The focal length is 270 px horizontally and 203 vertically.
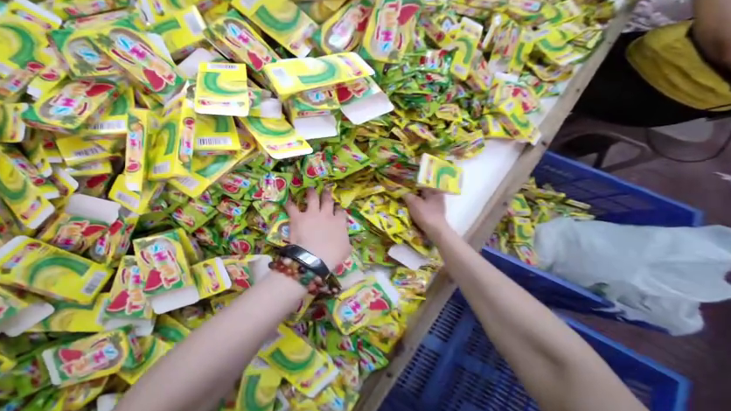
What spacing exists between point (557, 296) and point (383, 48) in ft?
3.368

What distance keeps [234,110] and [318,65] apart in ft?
0.421

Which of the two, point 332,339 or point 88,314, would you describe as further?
point 332,339

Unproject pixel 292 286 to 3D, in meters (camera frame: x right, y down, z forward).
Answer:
(-0.076, 0.108, 0.279)

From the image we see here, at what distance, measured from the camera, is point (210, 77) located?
0.249 m

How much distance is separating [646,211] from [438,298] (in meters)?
1.127

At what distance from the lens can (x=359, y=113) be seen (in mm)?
340

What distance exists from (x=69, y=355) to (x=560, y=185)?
4.850 feet

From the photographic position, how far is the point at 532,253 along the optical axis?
3.301 feet

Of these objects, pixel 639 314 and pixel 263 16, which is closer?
pixel 263 16

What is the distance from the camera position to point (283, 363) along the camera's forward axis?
36.4 cm

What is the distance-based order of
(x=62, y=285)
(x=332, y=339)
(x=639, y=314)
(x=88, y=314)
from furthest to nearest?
1. (x=639, y=314)
2. (x=332, y=339)
3. (x=88, y=314)
4. (x=62, y=285)

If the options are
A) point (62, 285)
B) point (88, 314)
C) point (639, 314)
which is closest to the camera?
point (62, 285)

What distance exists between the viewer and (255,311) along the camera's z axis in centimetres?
24.4

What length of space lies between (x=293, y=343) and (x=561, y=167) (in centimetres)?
122.7

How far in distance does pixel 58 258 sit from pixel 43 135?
193mm

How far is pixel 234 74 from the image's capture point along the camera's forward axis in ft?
0.874

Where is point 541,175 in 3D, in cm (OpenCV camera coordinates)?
(61.9, -16.5, 129.4)

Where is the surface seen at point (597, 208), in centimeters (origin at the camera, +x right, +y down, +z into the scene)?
(79.1, -0.7, 134.0)

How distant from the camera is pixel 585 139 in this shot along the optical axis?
1871mm

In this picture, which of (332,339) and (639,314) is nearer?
(332,339)

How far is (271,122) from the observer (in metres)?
0.298

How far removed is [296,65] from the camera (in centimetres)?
27.9
